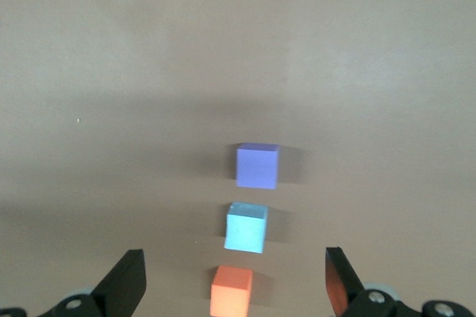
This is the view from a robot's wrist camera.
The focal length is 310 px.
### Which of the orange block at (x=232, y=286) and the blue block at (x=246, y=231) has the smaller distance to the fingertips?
the blue block

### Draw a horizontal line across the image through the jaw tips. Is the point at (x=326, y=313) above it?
no

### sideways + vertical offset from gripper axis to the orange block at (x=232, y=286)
left by 2.7 cm, down by 22.9 cm

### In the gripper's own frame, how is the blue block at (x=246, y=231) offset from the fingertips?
left by 0.1 cm, down by 12.1 cm, forward by 31.6 cm

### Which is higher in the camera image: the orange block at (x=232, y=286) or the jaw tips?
the jaw tips

